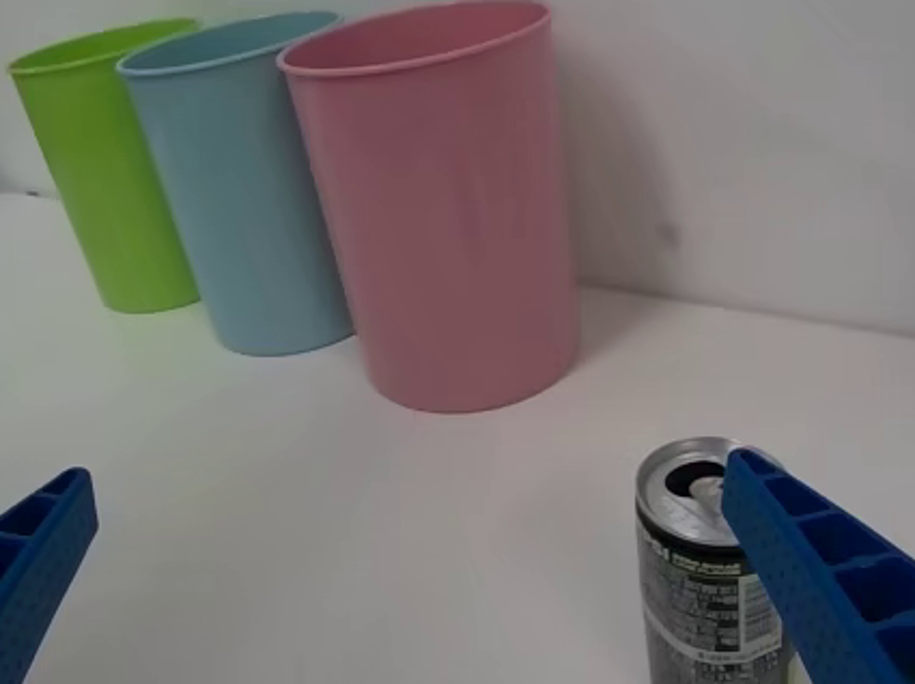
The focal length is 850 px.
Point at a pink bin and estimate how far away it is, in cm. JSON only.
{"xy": [440, 168], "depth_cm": 45.1}
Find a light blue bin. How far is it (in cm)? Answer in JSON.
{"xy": [229, 149], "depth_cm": 55.1}
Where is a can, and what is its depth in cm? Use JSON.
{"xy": [715, 652], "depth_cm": 28.7}
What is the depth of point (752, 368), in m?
0.507
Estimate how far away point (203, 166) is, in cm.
56.1
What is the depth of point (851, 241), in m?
0.504
